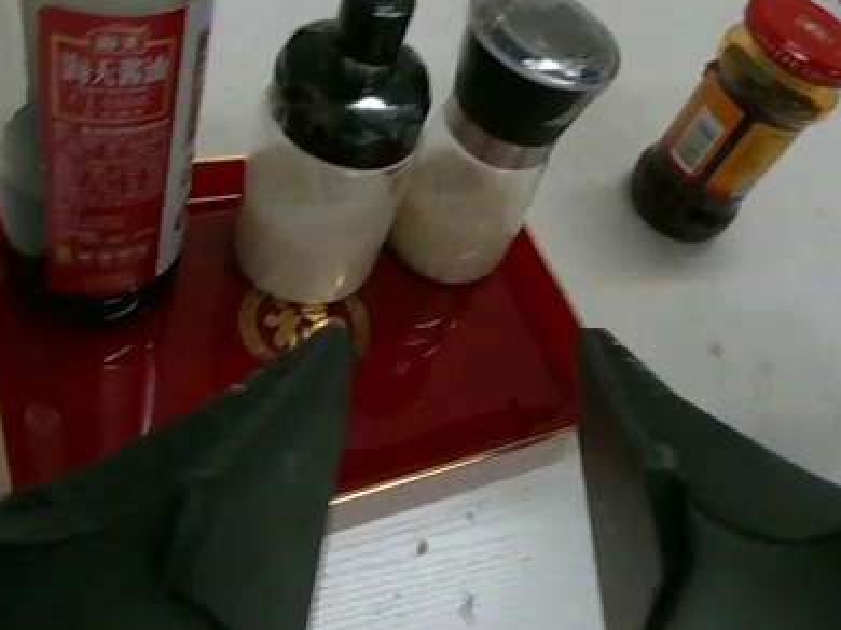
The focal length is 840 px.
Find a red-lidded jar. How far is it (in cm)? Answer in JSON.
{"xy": [781, 70], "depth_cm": 39.3}
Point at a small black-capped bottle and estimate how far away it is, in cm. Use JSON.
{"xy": [343, 111], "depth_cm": 28.6}
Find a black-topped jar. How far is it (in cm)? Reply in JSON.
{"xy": [540, 57], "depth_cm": 30.8}
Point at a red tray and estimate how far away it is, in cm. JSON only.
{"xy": [464, 370], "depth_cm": 37.3}
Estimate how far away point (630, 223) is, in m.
0.480
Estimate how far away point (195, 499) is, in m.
0.076
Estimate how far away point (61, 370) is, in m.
0.308
